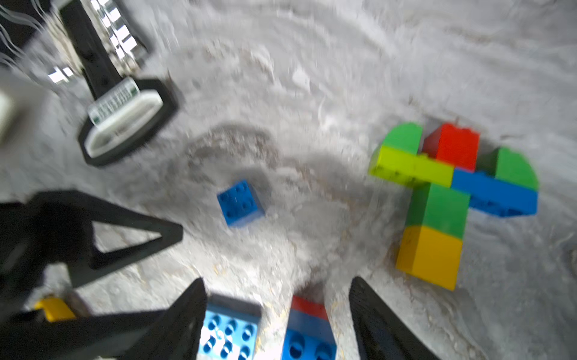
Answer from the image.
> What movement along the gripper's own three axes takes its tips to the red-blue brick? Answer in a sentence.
Shift 1.7cm right, 5.4cm down and 1.3cm forward.
